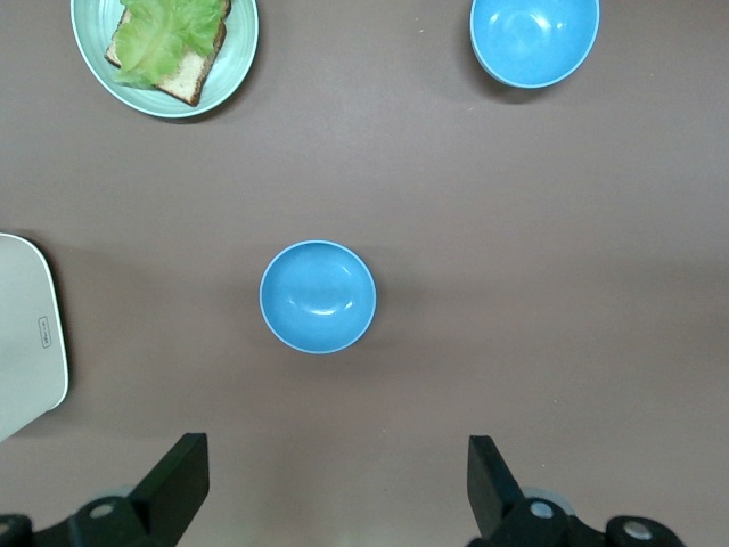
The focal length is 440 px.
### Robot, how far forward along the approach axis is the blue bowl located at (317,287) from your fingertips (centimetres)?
The blue bowl located at (317,287) is 38.7 cm ahead.

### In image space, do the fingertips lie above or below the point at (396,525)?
The fingertips appear above the point at (396,525) in the image.

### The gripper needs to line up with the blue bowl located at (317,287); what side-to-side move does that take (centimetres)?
5.3 cm left to line up with the blue bowl located at (317,287).

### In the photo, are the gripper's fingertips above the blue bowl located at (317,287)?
No.

